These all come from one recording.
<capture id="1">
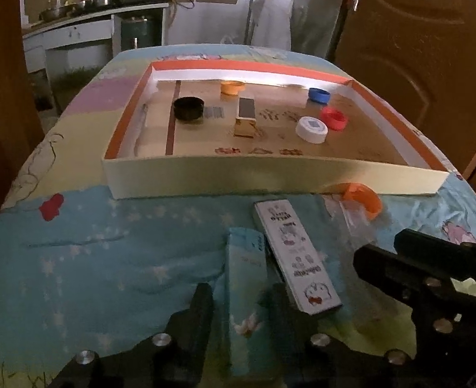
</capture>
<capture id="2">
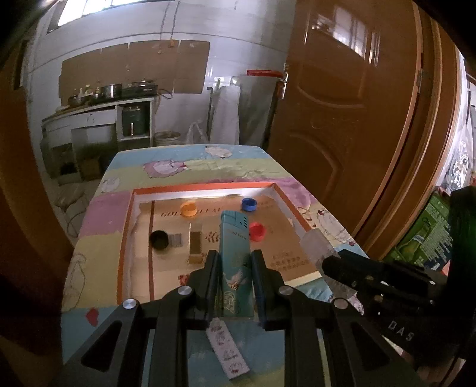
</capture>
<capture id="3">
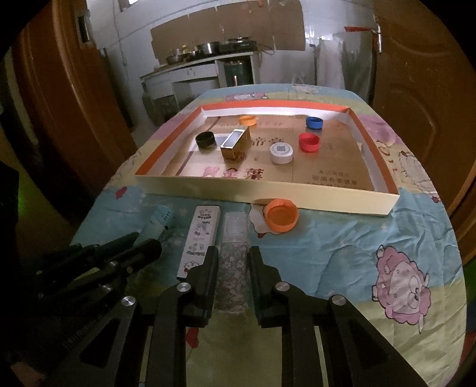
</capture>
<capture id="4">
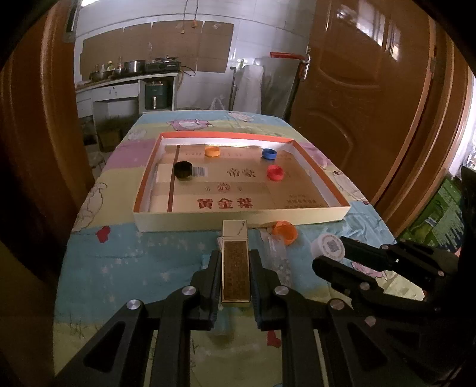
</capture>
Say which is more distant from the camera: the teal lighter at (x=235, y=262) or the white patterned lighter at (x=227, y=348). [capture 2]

The white patterned lighter is further.

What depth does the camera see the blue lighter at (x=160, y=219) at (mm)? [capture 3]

Roughly 158 mm.

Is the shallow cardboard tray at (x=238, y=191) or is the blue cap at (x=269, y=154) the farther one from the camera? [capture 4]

The blue cap, by depth.

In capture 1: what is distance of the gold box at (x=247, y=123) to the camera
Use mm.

The gold box at (x=247, y=123) sits about 217 mm away.

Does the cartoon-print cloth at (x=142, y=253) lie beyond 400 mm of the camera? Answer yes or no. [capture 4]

no

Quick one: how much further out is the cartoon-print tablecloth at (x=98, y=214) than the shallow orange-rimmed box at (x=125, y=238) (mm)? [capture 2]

51 mm.

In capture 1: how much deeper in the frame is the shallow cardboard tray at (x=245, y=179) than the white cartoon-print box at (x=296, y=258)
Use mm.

Roughly 34 mm farther from the camera.

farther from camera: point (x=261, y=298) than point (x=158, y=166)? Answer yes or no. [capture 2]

no

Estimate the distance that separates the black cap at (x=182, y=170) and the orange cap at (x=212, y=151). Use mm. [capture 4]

Around 93 mm.

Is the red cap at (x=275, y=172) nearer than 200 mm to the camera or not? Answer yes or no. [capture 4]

no

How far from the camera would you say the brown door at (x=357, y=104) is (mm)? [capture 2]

I'd estimate 489 mm.

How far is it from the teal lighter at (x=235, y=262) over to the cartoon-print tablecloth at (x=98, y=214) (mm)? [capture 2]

Looks like 310 mm.

